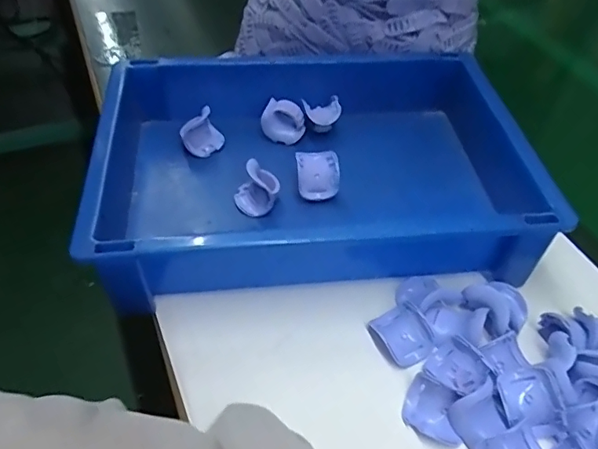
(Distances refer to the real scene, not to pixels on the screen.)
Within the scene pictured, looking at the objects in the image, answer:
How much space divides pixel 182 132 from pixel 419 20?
0.223 metres

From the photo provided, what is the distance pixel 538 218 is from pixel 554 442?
0.131 m

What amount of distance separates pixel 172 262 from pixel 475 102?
28.0 cm

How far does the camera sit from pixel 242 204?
1.298ft

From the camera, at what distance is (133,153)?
16.49 inches

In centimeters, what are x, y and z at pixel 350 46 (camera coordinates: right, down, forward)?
(4.6, -15.8, 46.7)

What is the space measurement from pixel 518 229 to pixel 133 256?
0.232 meters

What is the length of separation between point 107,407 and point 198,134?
23.8cm

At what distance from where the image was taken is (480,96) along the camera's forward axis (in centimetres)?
42.7

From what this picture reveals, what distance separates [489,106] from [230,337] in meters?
0.266

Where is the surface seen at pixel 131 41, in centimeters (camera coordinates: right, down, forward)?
(-18.9, -20.6, 59.0)

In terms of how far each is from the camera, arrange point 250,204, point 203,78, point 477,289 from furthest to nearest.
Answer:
point 203,78 → point 250,204 → point 477,289

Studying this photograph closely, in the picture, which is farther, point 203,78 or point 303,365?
point 203,78

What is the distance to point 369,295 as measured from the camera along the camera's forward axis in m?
0.360

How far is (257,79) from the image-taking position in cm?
43.8

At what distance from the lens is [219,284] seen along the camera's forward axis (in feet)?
1.146

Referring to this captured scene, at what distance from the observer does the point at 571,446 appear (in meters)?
0.291

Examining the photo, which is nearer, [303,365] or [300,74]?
[303,365]

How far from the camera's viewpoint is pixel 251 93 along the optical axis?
0.439 m

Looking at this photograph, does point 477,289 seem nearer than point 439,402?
No

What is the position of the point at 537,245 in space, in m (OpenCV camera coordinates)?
(0.154, 0.013, 0.338)

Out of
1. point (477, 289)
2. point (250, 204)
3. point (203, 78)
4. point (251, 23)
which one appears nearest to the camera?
point (477, 289)

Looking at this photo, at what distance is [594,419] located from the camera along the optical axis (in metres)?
0.289
